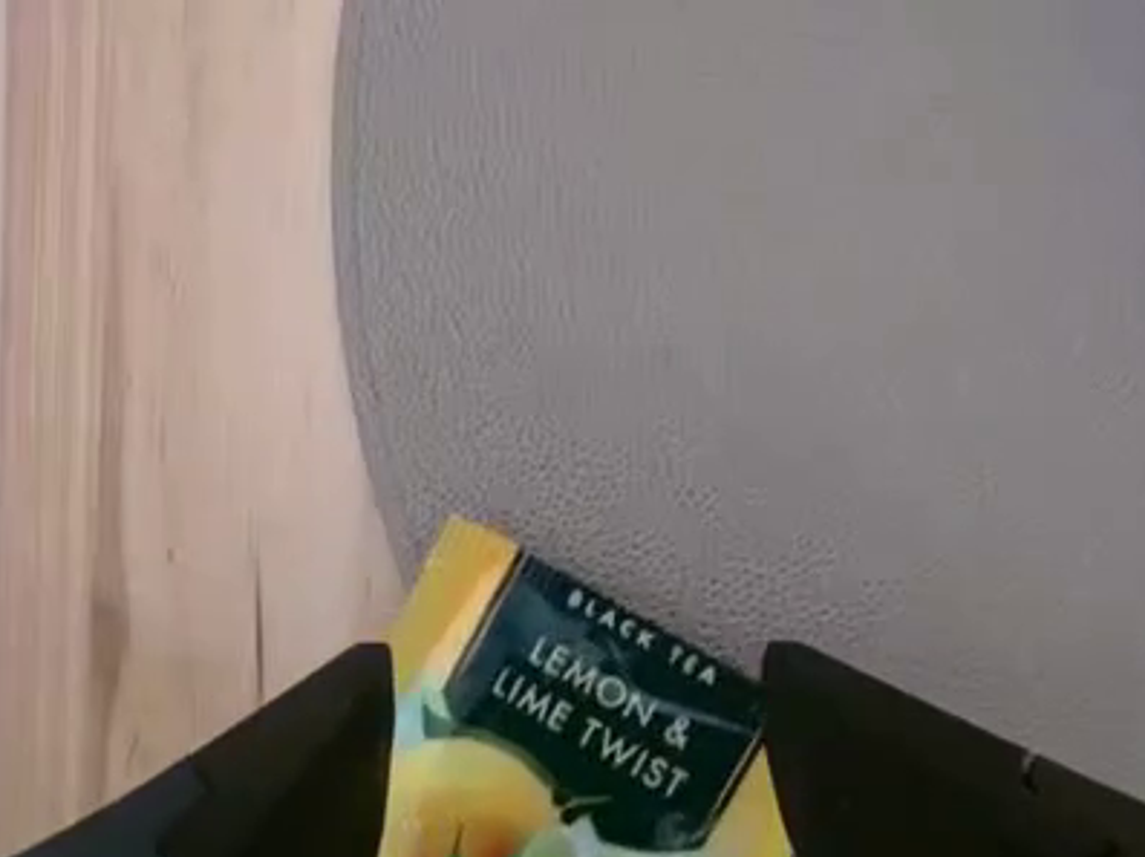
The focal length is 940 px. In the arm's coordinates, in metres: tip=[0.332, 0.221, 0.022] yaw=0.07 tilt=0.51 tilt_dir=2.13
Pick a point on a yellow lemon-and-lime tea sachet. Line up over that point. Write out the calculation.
Yellow lemon-and-lime tea sachet: pixel (560, 823)
Spot straight below the gripper: (593, 686)
Gap right in the picture ≈ -0.004 m
Gap up in the picture ≈ -0.018 m
Picture right, in the arm's axes = (cos(yaw), sin(yaw)) = (cos(0.07), sin(0.07)) = (0.998, 0.070)
Picture up, in the arm's axes = (-sin(yaw), cos(yaw)) = (-0.070, 0.998)
Move = gap right × picture right + gap up × picture up = -0.004 × (0.998, 0.070) + (-0.018) × (-0.070, 0.998) = (-0.003, -0.018) m
Target = tip + move = (0.332, 0.221) + (-0.003, -0.018) = (0.329, 0.203) m
Distance to move = √((-0.003)² + (-0.018)²) = 0.018 m
Lined up to begin with (within 0.02 m)? 0.018 < 0.02, so yes
